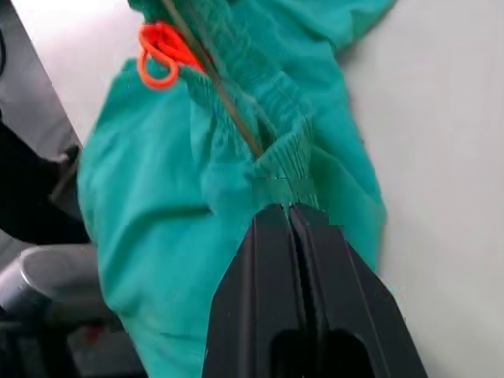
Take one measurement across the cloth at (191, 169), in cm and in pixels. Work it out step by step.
Physical span ≈ 18.6 cm
Edges: (81, 159), (378, 186)
Apparent span = √((378 − 81)² + (186 − 159)²) = 298 px
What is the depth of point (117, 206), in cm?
22.0
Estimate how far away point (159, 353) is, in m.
0.17
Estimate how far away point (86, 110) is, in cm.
34.7
